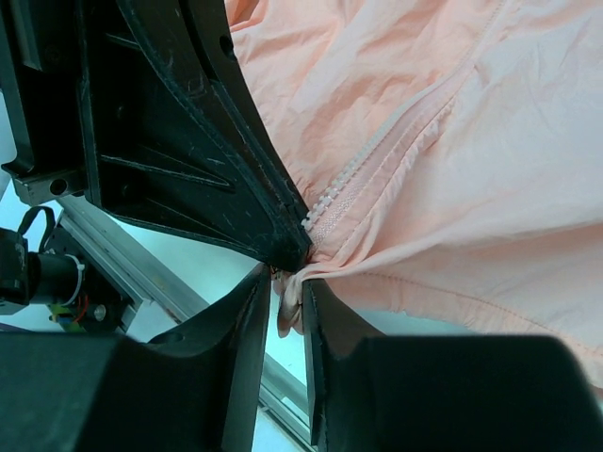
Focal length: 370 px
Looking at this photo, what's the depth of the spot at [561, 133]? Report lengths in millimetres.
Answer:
214 millimetres, roughly.
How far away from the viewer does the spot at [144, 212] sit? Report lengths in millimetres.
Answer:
It's 143 millimetres away.
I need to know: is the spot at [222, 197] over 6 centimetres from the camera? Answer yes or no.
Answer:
yes
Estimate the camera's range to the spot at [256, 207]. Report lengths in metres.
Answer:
Its depth is about 0.127 metres.
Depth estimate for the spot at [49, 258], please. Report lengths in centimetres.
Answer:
Its depth is about 43.8 centimetres.
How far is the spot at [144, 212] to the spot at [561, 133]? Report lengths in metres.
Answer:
My estimate is 0.231 metres.
